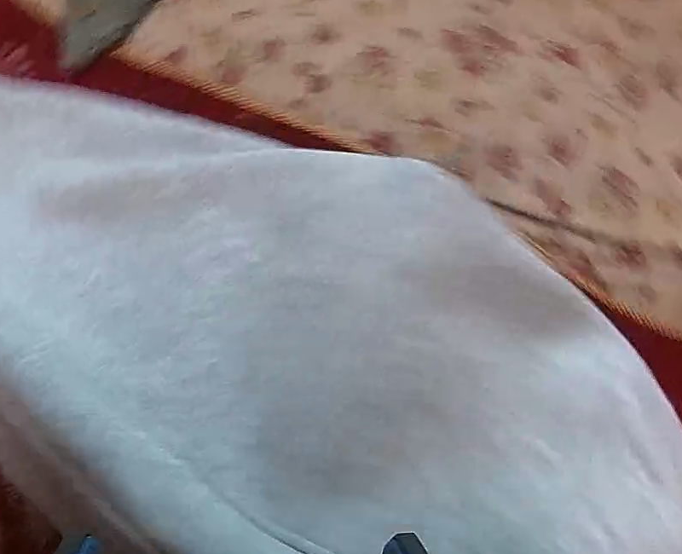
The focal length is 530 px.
Distance from the spot at pixel [327, 540] to the spot at pixel [292, 251]?
A. 11.7 cm B. 6.1 cm
A
Depth reading at the spot at pixel [292, 251]?
A. 12.8 cm B. 21.9 cm
B
Does the spot at pixel [315, 131] or the spot at pixel [327, 540] sit farther from the camera?
A. the spot at pixel [327, 540] B. the spot at pixel [315, 131]
B
